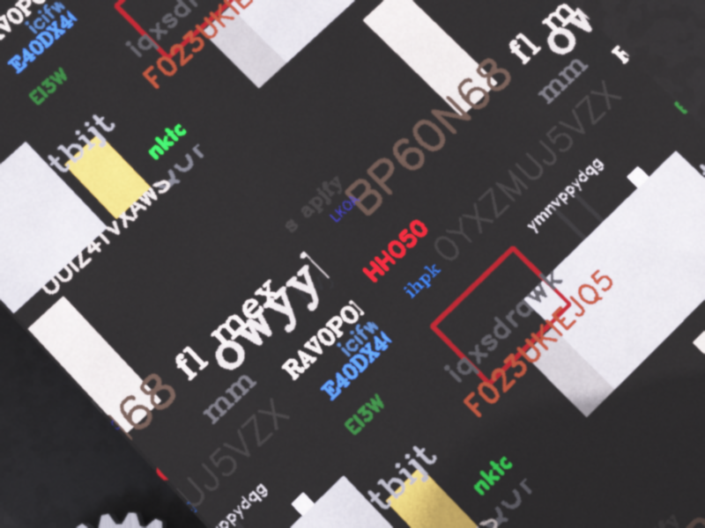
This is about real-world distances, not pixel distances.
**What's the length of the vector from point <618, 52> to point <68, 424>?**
roughly 17.7 centimeters

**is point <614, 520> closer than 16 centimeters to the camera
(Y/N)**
N

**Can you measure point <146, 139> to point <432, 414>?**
roughly 10.1 centimeters

